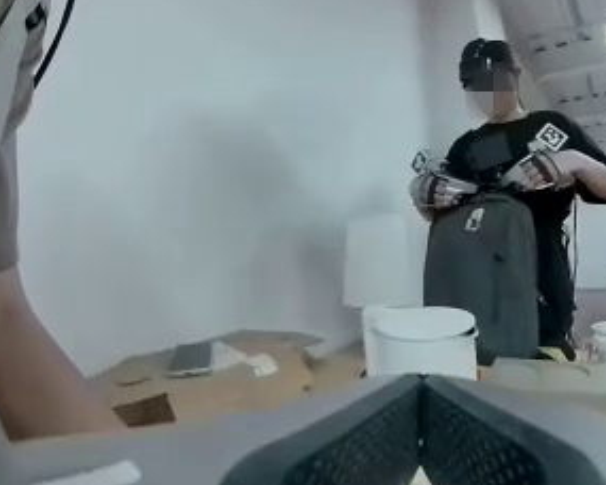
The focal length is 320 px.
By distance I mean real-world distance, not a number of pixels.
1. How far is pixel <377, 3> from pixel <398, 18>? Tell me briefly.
Around 0.151 m.
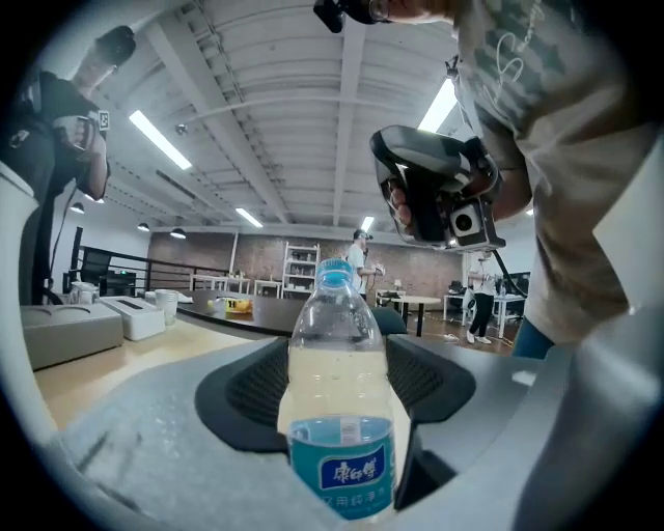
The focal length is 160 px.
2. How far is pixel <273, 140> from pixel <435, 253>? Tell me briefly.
Around 6.018 m.
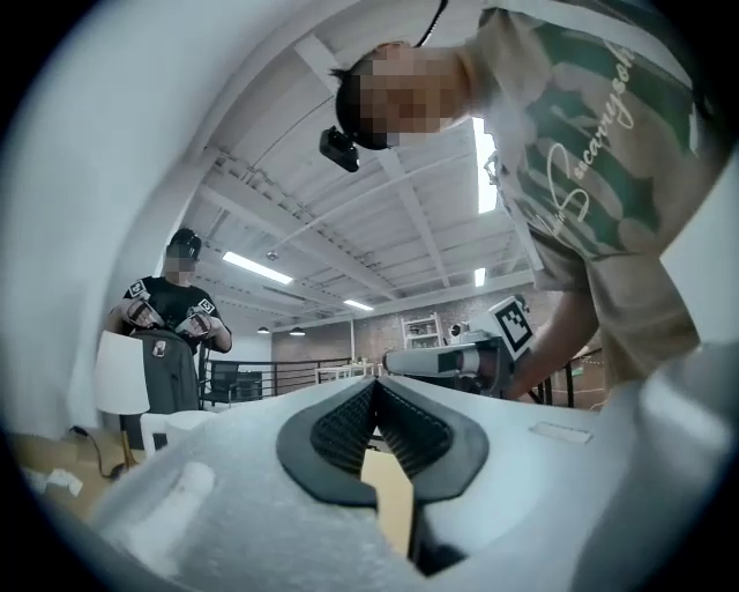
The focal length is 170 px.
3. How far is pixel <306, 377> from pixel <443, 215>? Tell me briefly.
Around 5.854 m.
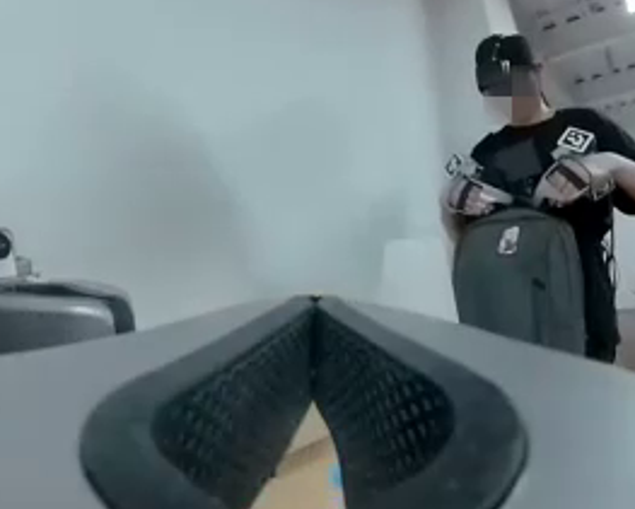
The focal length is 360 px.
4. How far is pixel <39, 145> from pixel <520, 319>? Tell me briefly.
Around 0.981 m.
